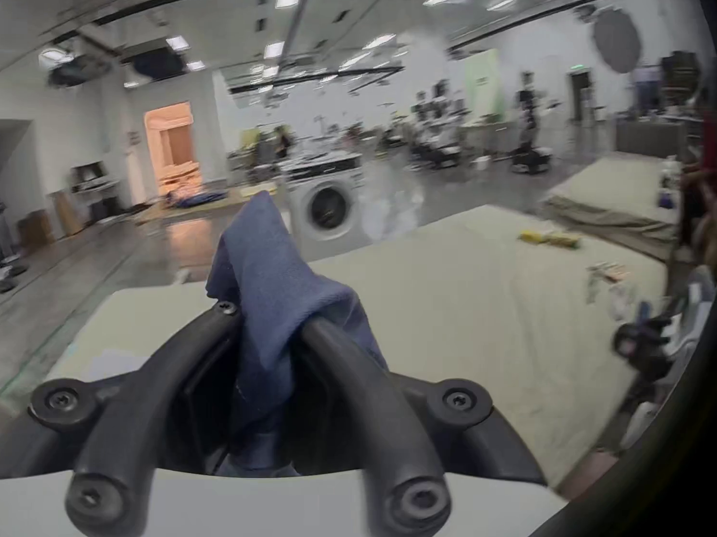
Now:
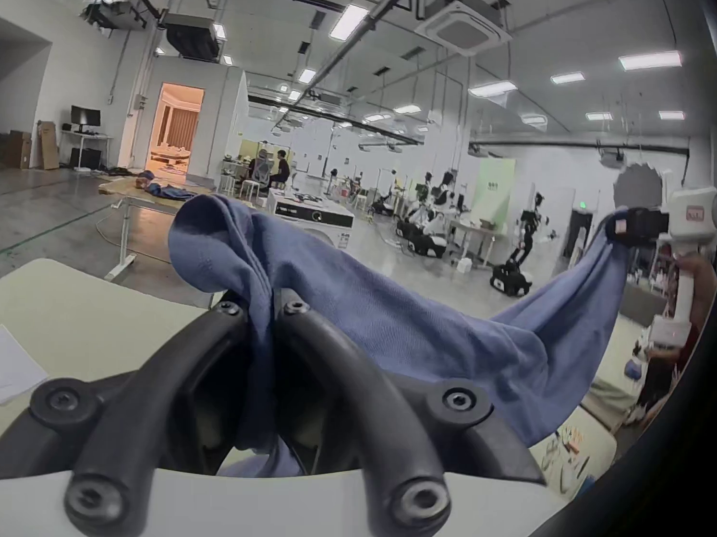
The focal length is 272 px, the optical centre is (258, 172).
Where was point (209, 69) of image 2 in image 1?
[183, 81]
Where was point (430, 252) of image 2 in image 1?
[447, 163]
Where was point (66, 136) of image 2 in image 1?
[78, 197]
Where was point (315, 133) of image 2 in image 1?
[303, 97]
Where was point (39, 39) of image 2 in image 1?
[20, 122]
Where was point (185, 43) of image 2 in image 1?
[152, 67]
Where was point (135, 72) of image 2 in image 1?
[117, 113]
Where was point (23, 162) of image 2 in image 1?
[49, 238]
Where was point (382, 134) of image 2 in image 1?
[365, 73]
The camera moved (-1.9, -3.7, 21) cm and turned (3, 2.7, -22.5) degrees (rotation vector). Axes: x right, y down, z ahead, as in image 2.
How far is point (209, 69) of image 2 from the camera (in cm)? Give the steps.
Match in image 1: (183, 81)
Lens distortion: small
Without the rotation = (183, 81) rotated by (-3, -2.7, 22.5) degrees = (209, 71)
Shift in y = 71 - 69 = 2 px, too small to triangulate
Depth by eye ≈ 649.9 cm
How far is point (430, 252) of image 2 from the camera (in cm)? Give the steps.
Match in image 1: (447, 163)
Lens distortion: too large to triangulate
Depth by eye ≈ 424.8 cm
